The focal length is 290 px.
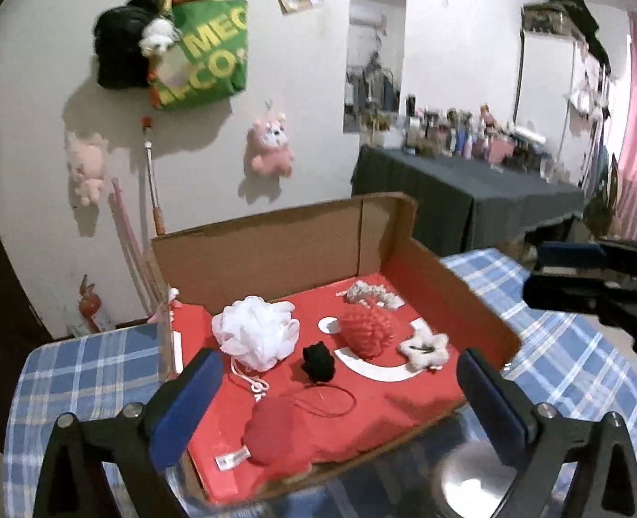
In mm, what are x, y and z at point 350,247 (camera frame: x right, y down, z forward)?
(47, -18, 422)

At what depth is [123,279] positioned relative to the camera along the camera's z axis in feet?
3.648

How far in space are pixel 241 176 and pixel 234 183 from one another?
0.040m

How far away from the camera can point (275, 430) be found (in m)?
0.227

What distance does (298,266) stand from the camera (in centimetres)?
40.3

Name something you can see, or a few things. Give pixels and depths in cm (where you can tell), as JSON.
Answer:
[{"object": "cream knitted ring", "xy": [369, 293]}, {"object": "open cardboard box", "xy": [264, 253], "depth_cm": 37.0}, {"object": "white mesh pouf", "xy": [257, 334]}, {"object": "shiny round lid", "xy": [471, 490], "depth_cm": 10.0}, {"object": "black fuzzy tuft", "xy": [318, 361], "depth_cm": 28.5}, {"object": "white star plush", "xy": [425, 348], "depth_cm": 32.7}]

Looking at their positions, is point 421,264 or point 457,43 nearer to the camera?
point 421,264

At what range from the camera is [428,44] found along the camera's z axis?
1045 millimetres

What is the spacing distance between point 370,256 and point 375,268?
0.091 ft

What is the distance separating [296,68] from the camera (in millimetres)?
958

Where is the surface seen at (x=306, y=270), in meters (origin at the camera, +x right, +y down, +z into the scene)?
(-0.018, 0.017, 0.414)

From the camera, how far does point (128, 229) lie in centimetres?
97.6

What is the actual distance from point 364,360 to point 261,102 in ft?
3.387

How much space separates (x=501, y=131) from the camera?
132.2cm

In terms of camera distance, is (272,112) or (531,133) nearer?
(272,112)

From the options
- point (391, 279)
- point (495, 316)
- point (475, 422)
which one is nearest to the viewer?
point (475, 422)

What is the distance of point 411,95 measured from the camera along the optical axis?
1.177 metres

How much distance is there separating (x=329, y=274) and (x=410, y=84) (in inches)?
47.33
